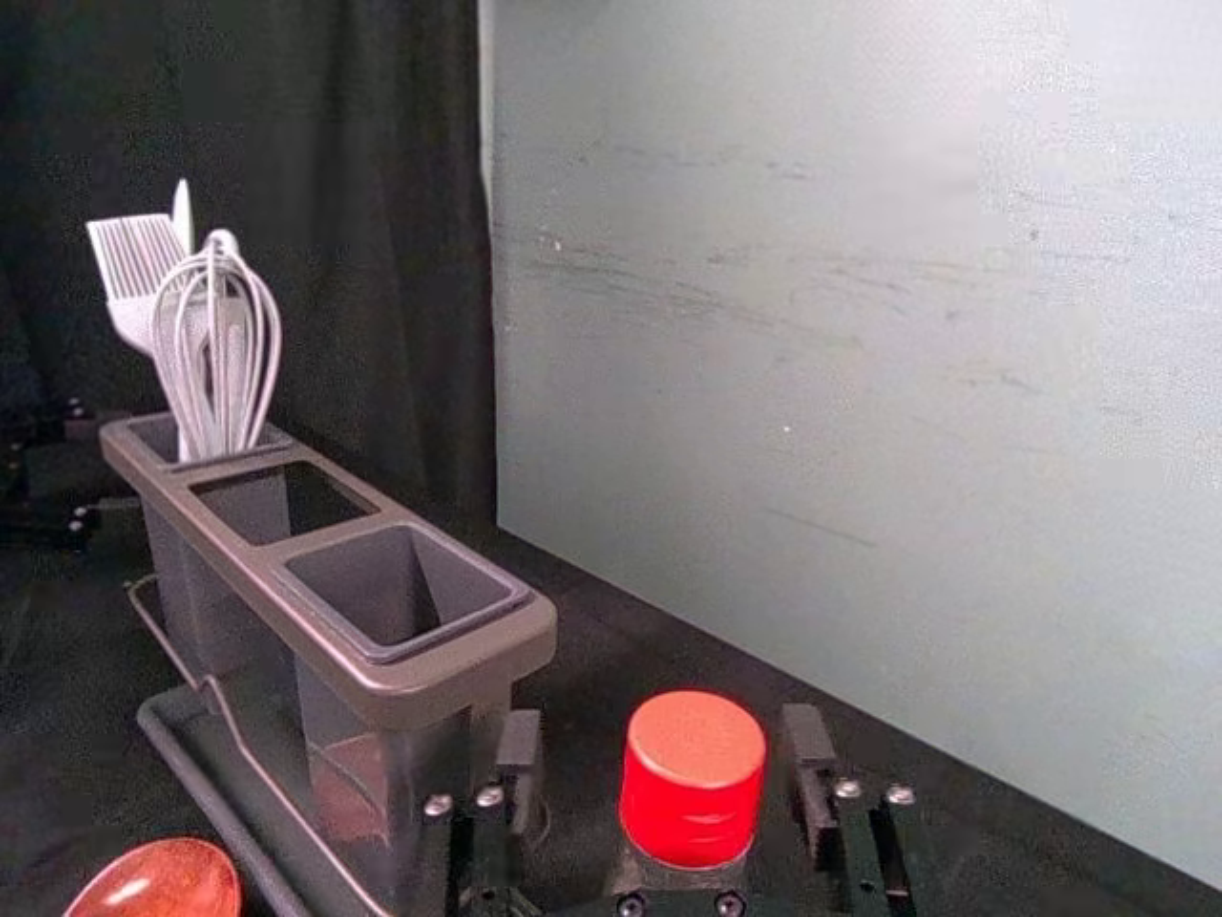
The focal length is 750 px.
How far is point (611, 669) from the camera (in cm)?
45.6
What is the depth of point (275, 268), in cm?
84.5
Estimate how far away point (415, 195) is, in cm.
88.4
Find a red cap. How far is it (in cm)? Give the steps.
Position in the image: (692, 776)
Edge pixels: (680, 872), (703, 692)
Size in the image = √((703 − 680)² + (872 − 692)²) = 181 px
Actual size ≈ 3.6 cm
Distance from the camera = focal length × actual size / size in the image = 750 × 3.6 / 181 = 14.9 cm
